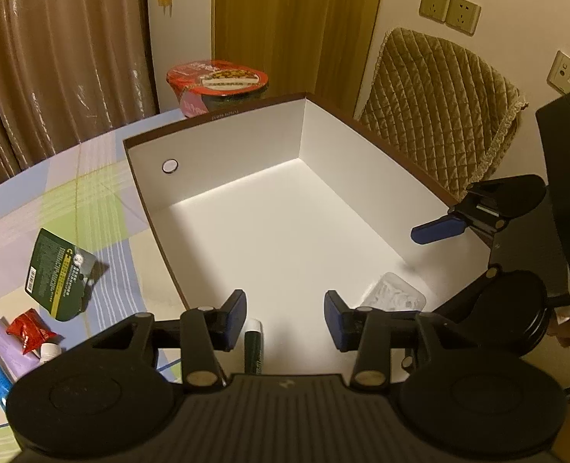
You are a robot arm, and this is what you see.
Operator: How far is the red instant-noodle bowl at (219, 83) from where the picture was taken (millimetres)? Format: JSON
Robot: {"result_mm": 418}
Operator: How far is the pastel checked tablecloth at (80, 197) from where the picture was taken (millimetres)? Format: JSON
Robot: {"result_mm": 365}
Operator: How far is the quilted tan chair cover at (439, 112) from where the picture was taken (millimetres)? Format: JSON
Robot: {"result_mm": 604}
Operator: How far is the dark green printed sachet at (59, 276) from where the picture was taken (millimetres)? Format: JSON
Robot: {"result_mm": 259}
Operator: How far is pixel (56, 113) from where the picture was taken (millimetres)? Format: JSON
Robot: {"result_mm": 981}
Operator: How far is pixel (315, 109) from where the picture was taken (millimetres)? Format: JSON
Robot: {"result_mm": 361}
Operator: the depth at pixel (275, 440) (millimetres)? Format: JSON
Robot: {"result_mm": 42}
